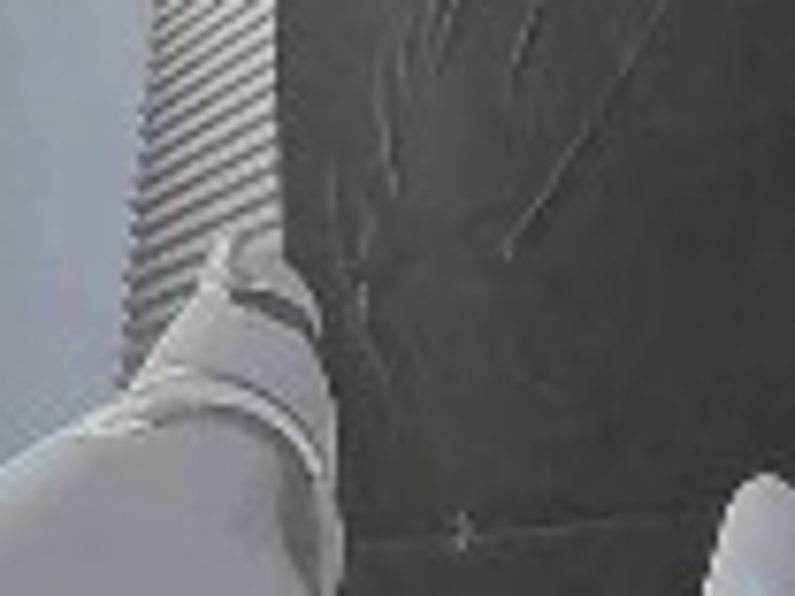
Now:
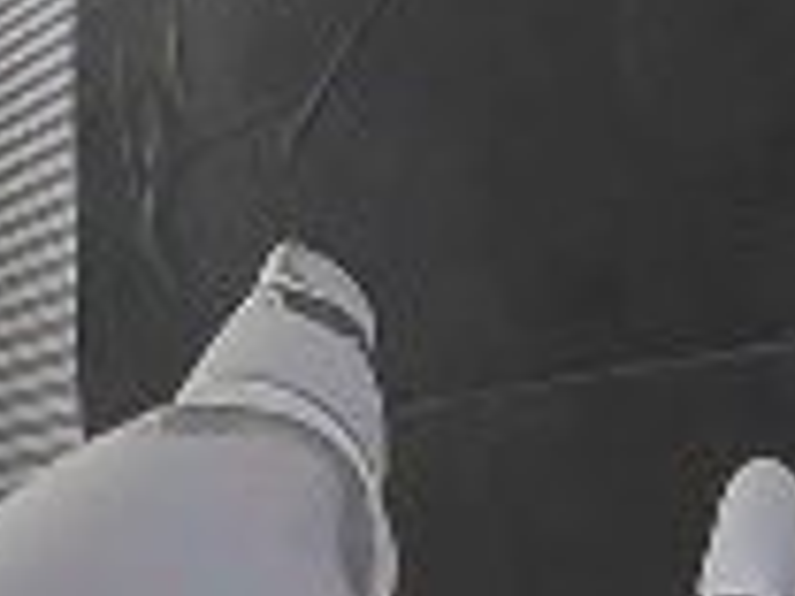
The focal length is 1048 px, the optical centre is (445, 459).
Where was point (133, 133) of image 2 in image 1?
[344, 222]
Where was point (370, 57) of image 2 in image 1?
[602, 157]
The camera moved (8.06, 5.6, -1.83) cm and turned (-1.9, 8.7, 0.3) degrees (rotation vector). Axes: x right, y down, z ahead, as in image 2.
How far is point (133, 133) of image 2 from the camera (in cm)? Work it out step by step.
Match in image 1: (344, 222)
Lens distortion: too large to triangulate
Estimated depth ≈ 138.9 cm
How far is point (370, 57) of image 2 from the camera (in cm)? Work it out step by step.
Match in image 1: (602, 157)
Lens distortion: too large to triangulate
Estimated depth ≈ 109.6 cm
